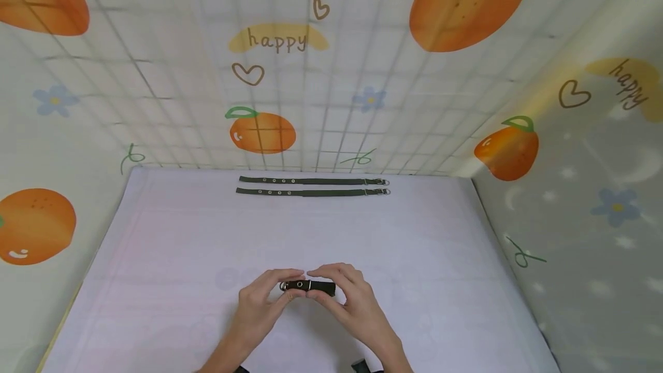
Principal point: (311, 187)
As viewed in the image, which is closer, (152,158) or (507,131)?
(507,131)

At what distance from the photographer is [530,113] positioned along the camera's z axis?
548 mm

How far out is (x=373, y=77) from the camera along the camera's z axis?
47.4 cm

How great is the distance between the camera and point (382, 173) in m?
0.783

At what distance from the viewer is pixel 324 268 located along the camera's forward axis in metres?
0.440

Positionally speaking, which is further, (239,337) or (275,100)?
(275,100)

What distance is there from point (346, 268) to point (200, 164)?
1.795ft

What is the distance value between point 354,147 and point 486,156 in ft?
1.219

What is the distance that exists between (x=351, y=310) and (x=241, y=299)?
0.168 meters

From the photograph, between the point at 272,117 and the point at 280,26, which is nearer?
the point at 280,26

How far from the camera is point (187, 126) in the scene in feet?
1.969

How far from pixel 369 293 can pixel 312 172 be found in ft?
1.471

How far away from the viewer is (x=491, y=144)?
0.682m

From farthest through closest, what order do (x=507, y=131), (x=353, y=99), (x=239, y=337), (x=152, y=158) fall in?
(x=152, y=158) > (x=507, y=131) > (x=353, y=99) > (x=239, y=337)

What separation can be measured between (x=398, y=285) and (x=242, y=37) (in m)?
0.627

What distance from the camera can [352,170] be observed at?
2.550 ft

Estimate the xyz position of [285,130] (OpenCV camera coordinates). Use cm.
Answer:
(-6.3, -15.0, 61.2)

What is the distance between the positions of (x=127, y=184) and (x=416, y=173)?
0.847 metres

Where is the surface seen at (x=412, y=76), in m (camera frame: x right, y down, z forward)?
(0.184, -0.224, 0.469)

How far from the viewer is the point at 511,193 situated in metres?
0.613

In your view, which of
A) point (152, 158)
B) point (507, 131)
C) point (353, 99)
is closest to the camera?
point (353, 99)

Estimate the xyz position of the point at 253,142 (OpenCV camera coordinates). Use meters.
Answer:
(-0.149, -0.126, 0.651)

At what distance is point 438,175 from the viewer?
80.2 centimetres
